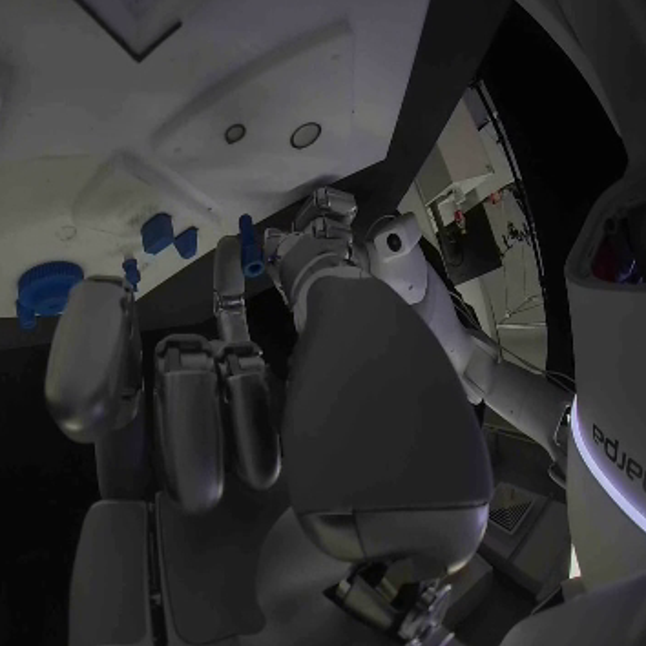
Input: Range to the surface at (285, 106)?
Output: 0.114 m
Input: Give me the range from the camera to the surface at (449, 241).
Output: 1.498 m
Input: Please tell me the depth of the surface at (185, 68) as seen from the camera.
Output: 0.070 m
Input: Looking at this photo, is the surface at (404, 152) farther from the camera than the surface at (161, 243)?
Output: Yes
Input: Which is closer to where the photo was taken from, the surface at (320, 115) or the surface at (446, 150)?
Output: The surface at (320, 115)
